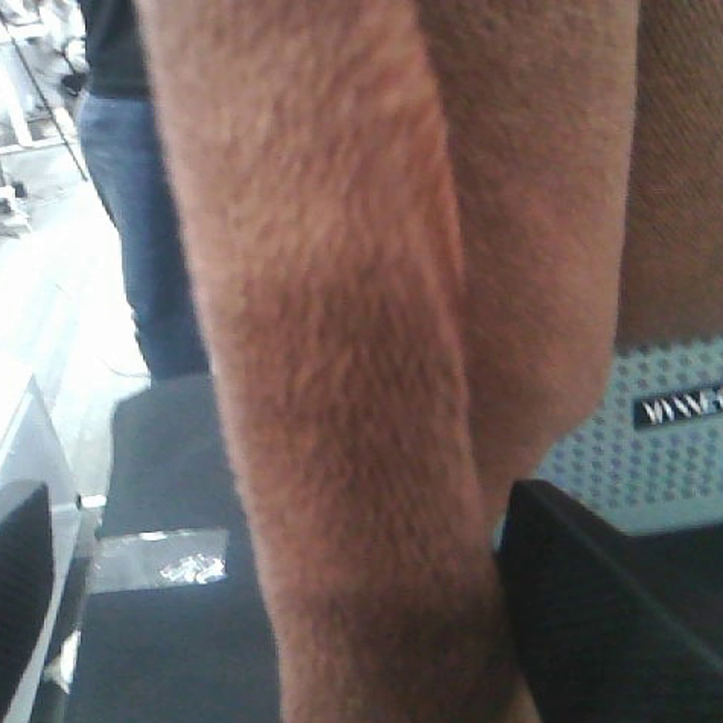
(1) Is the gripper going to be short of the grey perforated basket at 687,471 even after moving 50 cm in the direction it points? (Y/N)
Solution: N.
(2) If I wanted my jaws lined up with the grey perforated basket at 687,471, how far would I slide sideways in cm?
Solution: right: 22.2
